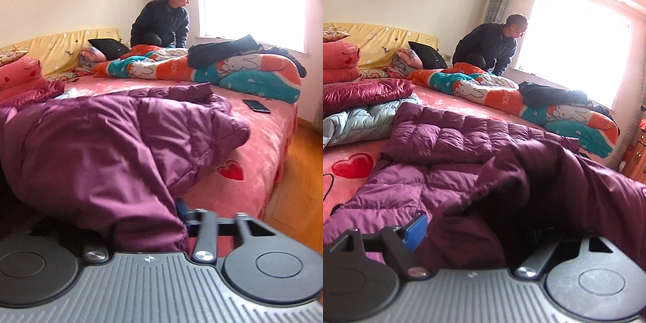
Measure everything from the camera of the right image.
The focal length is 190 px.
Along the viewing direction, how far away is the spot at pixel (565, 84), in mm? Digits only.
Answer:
2021
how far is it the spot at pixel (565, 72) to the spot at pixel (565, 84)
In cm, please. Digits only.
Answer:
15.4
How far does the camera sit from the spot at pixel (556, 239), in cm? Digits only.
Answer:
8.4
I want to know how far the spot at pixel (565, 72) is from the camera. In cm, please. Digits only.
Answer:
197.2
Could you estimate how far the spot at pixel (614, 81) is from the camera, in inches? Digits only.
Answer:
65.2
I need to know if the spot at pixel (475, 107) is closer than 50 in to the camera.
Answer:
yes
